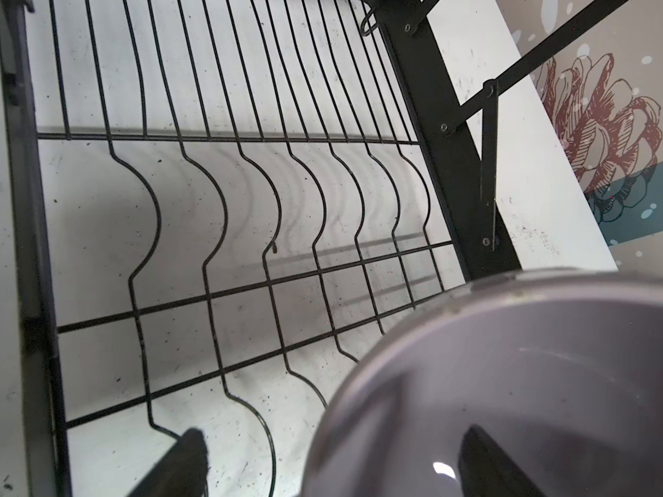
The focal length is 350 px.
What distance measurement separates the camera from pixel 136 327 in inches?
7.29

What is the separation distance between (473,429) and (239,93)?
23.4cm

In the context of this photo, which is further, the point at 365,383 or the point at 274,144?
the point at 274,144

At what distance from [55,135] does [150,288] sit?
0.303 ft

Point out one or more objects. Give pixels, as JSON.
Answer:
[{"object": "bowl", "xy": [595, 396]}]

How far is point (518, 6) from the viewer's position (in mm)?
604

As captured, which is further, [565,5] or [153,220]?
[565,5]

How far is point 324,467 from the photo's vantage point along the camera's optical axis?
7.9 cm

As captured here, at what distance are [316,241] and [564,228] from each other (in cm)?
38.1

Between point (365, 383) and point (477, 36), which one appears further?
point (477, 36)

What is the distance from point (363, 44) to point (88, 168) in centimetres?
25.8

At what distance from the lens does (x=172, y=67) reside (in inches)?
8.75

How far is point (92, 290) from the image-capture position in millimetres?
182

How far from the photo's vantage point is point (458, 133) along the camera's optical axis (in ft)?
0.946

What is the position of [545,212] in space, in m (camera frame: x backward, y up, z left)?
(-0.447, 0.043, -0.269)

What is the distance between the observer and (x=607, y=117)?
0.532 m

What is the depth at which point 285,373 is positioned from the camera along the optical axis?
0.710ft

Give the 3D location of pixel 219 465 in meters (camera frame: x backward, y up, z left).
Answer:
(-0.189, -0.106, 0.059)
